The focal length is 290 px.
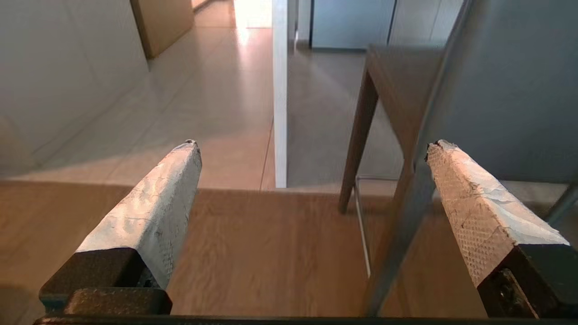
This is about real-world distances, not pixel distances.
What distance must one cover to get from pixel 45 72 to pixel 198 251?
1.02m

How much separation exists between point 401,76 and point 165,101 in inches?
57.41

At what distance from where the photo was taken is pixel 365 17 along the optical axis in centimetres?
225.6

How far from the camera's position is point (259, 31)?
2.72 m

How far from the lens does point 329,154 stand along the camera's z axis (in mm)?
1278

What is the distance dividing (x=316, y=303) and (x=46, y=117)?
1.30m

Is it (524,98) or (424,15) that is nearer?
(524,98)

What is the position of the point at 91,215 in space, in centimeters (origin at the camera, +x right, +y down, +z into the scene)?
(-67.2, 16.1, 98.6)

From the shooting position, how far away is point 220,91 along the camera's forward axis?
175.7 cm

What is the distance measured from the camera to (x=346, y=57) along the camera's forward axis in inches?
88.33

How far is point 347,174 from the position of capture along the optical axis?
91.1cm

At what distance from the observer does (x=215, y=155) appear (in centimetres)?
126.0

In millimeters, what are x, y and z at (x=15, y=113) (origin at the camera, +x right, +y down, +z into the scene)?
(-1025, -202, 1085)

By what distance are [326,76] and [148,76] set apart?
118.2 cm

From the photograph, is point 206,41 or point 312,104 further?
point 206,41

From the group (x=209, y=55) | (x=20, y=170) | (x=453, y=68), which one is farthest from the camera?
(x=209, y=55)

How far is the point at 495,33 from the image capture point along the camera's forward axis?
0.26 metres

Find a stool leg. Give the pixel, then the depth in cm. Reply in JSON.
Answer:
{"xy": [357, 135], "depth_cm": 82.3}
